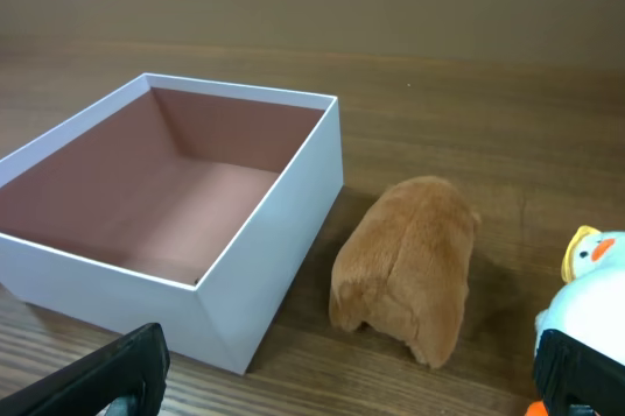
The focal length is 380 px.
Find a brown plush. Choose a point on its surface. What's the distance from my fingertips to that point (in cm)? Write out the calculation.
Where the fingertips would meet: at (357, 343), depth ~ 9.5 cm
Brown plush: at (399, 287), depth ~ 19.6 cm
Ahead = object depth - fingertip depth = 19.6 - 9.5 = 10.1 cm
Right of the fingertips ~ 2.2 cm
Down from the fingertips ~ 0.8 cm
Distance = sqrt(ahead**2 + right**2 + down**2) = sqrt(10.1**2 + 2.2**2 + 0.8**2) = 10.4 cm
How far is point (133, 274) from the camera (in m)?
0.175
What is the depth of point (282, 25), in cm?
59.7
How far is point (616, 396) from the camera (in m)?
0.067
